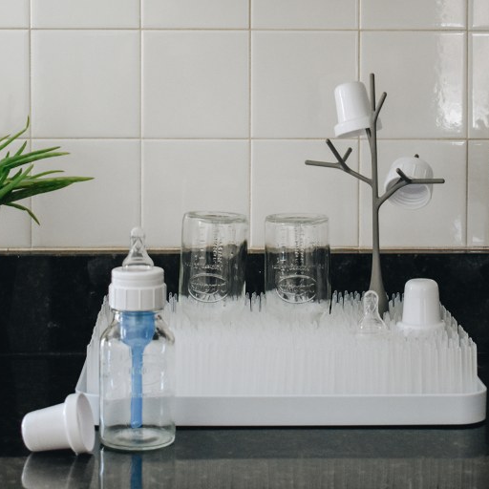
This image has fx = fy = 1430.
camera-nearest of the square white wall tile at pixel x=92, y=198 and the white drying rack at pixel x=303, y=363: the white drying rack
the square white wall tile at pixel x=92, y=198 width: 121 mm
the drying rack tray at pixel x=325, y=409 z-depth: 1150 mm
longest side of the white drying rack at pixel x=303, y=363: 323 mm
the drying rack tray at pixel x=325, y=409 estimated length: 328 mm
